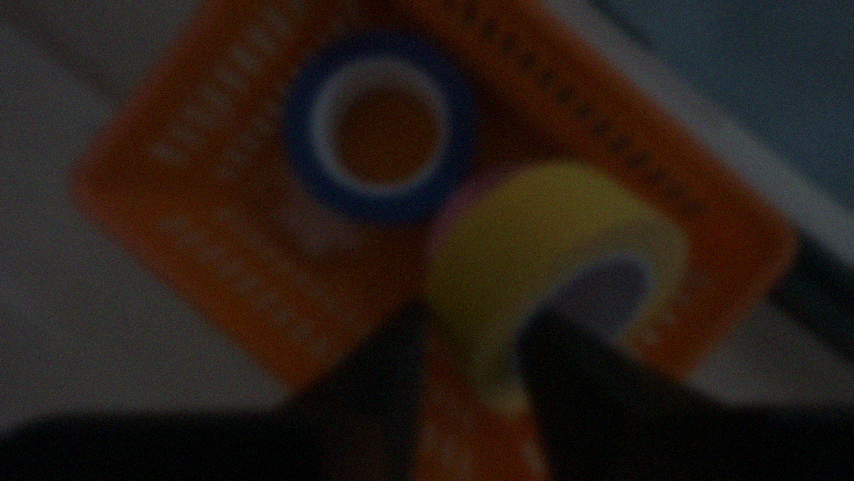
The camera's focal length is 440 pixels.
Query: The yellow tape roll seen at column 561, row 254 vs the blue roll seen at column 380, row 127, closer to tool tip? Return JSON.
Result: {"answer": "yellow tape roll"}
